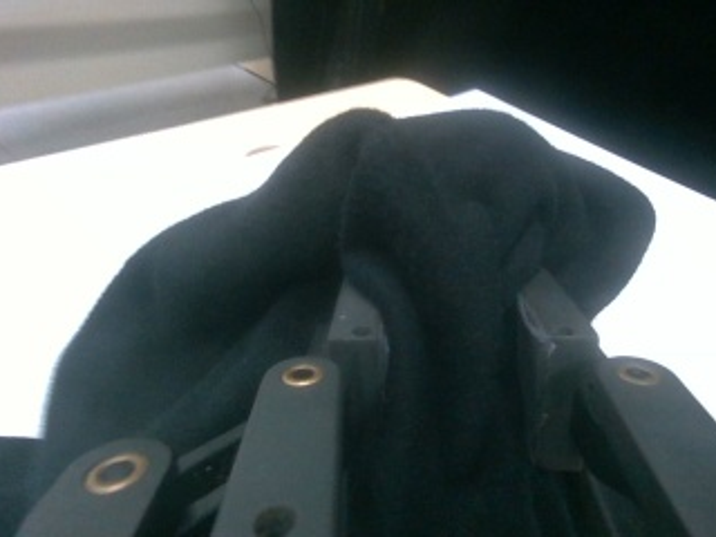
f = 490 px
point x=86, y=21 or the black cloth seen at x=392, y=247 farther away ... Point x=86, y=21.
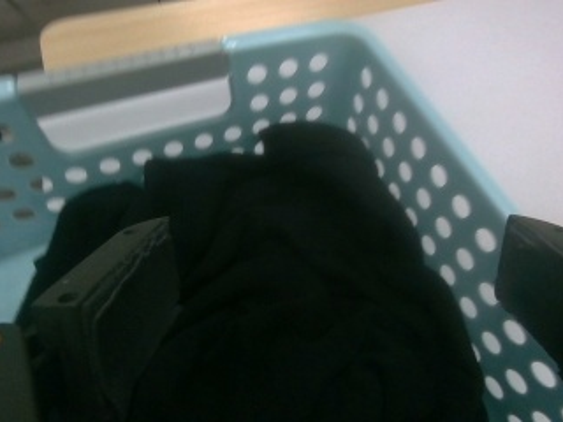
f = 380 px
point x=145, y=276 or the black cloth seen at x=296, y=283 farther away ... The black cloth seen at x=296, y=283.
